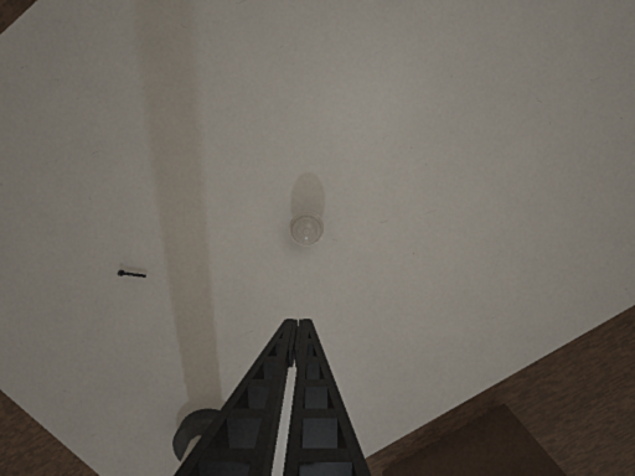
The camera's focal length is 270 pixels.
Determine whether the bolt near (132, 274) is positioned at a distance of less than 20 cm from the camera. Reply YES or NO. NO
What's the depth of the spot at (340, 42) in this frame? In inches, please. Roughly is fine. 11
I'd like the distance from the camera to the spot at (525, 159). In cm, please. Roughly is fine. 31
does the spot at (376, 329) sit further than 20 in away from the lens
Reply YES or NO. NO
